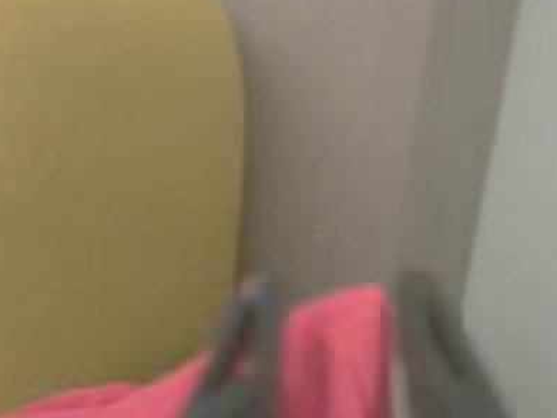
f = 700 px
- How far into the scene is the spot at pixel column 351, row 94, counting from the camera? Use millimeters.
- I'd estimate 644 mm.
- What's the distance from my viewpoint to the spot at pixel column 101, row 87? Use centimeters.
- 51.6 cm from the camera.
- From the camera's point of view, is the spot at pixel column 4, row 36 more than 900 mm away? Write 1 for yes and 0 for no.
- 0
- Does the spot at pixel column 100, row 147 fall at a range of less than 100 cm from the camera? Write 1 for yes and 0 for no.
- 1
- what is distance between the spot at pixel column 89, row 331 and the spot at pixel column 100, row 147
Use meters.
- It comes to 0.143 m.
